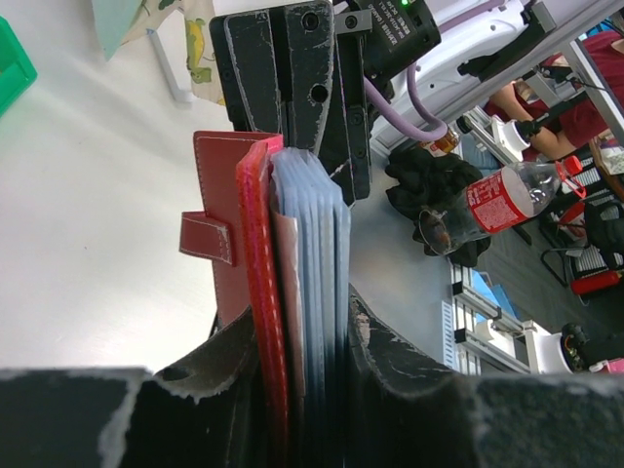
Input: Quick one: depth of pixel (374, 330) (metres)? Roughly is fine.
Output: 0.10 m.
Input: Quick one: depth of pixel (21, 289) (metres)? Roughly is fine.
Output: 0.42 m.
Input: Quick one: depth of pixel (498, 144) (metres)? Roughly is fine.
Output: 1.44 m.
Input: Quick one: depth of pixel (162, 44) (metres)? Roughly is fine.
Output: 0.65 m.
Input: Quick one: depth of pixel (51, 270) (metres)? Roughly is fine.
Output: 0.44 m.
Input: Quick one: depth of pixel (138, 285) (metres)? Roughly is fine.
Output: 0.49 m.
